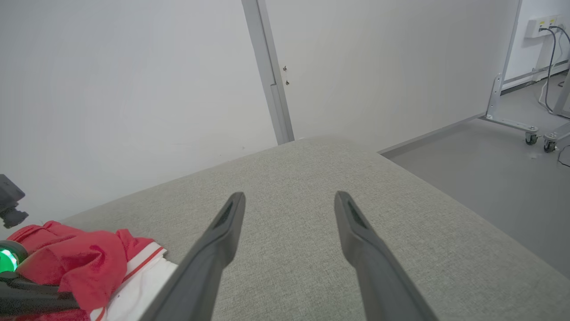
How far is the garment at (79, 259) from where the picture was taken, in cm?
The camera is 20.1 centimetres from the garment at (79, 259).
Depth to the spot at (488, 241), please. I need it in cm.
Depth: 21.9 centimetres.
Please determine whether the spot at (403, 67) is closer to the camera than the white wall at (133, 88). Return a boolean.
false
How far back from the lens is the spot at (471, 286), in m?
It's about 0.185 metres away.
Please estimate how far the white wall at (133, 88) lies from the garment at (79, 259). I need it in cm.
Around 39.8 centimetres.
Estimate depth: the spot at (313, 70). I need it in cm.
Estimated at 67.2 centimetres.
